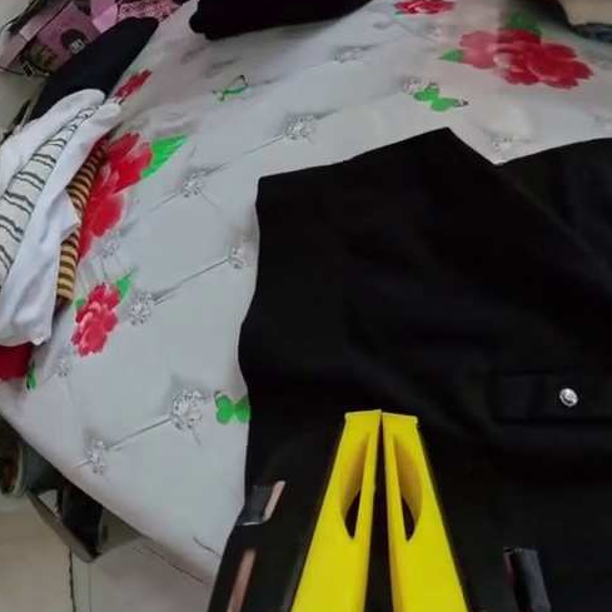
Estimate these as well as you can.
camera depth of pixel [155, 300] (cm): 30.4
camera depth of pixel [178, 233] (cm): 32.4
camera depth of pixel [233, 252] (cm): 29.0
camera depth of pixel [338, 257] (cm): 25.1
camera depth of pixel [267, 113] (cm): 34.9
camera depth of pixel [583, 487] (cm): 13.9
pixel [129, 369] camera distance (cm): 28.7
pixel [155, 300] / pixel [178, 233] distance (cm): 6.4
